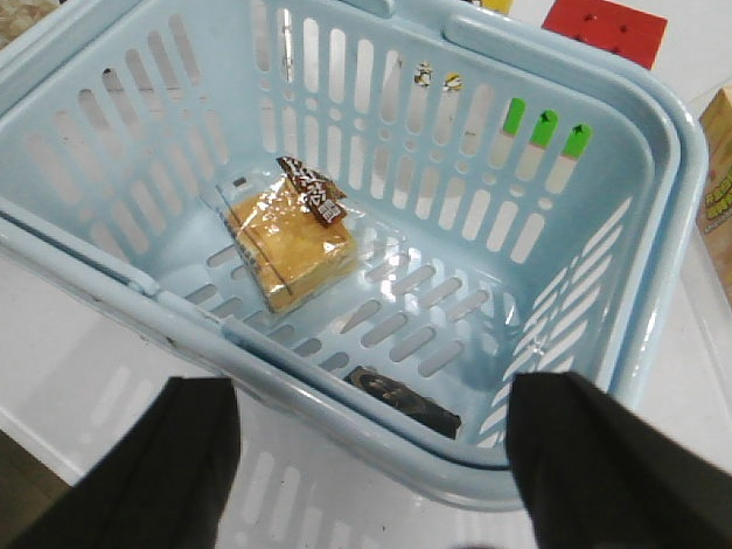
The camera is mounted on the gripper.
Which object, the surface at (381, 64) or the surface at (150, 460), has more distance to the camera? Tell me briefly.
Looks like the surface at (381, 64).
Estimate the distance from the camera to the surface at (595, 428). A rough figure will do. Tell me briefly.
That's 4 inches.
Determine whether the surface at (516, 172) is positioned at a distance of less than 30 inches from the camera.
Yes
What is the distance between the camera and the surface at (188, 515)? A rough figure will do. Tell me briefly.
Its depth is about 3 inches.
